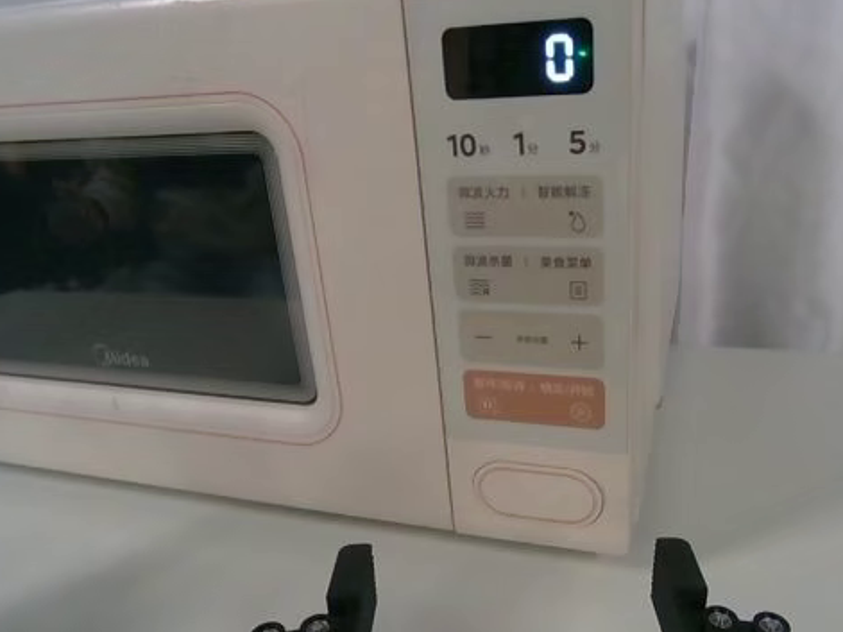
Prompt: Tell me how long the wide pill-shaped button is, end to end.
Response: 5.7 cm.

